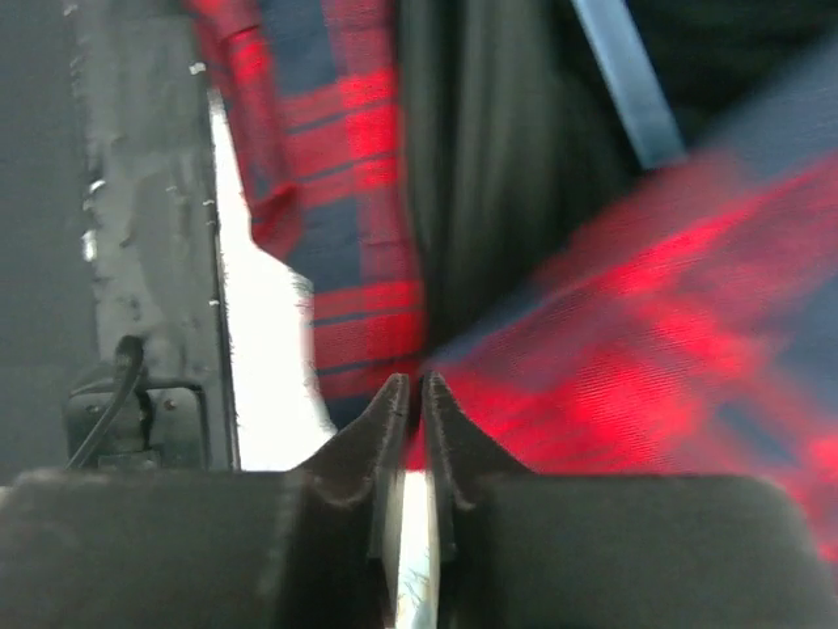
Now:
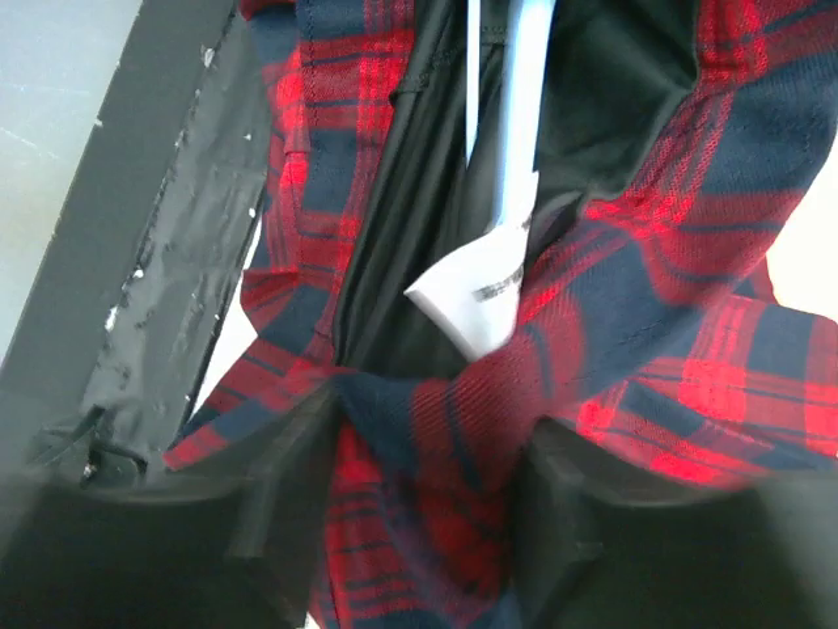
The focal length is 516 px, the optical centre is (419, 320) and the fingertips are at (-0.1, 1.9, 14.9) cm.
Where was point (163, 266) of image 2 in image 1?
[122, 167]
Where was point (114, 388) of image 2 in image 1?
[128, 322]
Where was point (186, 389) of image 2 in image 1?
[208, 293]
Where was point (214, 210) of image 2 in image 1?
[147, 80]
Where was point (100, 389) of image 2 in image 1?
[113, 328]
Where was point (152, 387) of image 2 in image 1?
[169, 305]
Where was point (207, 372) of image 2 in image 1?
[224, 266]
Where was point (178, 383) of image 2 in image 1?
[196, 290]
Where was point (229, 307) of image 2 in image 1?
[217, 186]
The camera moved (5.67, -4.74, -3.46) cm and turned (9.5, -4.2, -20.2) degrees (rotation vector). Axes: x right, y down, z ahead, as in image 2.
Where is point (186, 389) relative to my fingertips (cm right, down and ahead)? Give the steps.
Same point in image 1: (208, 293)
Lens distortion: small
Corrected for the turn = (208, 293) rotated by (-9.5, 4.2, 20.2) degrees = (258, 314)
Shift in y = 314 − 389 = -75 px
Pixels from centre = 314 − 320 = -6 px
Depth = (focal length × move down − pixels from centre × move ahead) ÷ shift = (516 × (-4.74) − (-6) × (-3.46)) ÷ (-75) = (-2445.84 − 20.76) ÷ (-75) = -2466.6 ÷ (-75) = 32.9 cm
Right of the camera ≈ -15.0 cm
Down from the camera ≈ 4.5 cm
Offset = (right, down, depth) − fingertips = (-15.0, 4.5, 32.9) − (-0.1, 1.9, 14.9) = (-14.9, 2.6, 18.0) cm
Would closing now pinch that exact spot? no
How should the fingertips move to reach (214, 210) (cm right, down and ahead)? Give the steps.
Same point in image 1: (147, 80)
Lens distortion: small
Corrected for the turn = (147, 80) rotated by (-9.5, 4.2, 20.2) degrees = (284, 118)
Shift in y = 118 − 210 = -92 px
Pixels from centre = 118 − 320 = -202 px
Depth = (focal length × move down − pixels from centre × move ahead) ÷ shift = (516 × (-4.74) − (-202) × (-3.46)) ÷ (-92) = (-2445.84 − 698.92) ÷ (-92) = -3144.76 ÷ (-92) = 34.2 cm
Right of the camera = (x − centre x) × depth ÷ focal length = (214 − 419) × 34.2 ÷ 516 = -13.6 cm
Down from the camera = (y − centre y) × depth ÷ focal length = (210 − 320) × 34.2 ÷ 516 = -7.3 cm
Offset = (right, down, depth) − fingertips = (-13.6, -7.3, 34.2) − (-0.1, 1.9, 14.9) = (-13.5, -9.2, 19.3) cm
Would closing now pinch that exact spot? no
